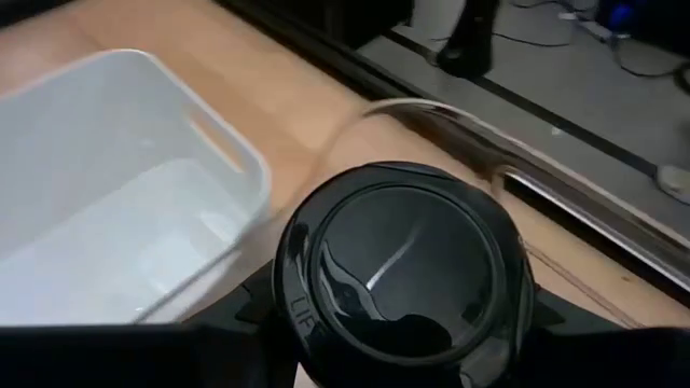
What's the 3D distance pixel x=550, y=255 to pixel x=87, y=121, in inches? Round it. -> around 11 in
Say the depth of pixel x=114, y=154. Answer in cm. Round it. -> around 22 cm
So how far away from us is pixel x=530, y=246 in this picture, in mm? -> around 208 mm
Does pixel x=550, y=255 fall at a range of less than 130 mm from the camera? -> no
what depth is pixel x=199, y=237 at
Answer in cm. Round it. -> around 21 cm
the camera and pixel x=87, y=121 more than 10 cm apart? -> yes
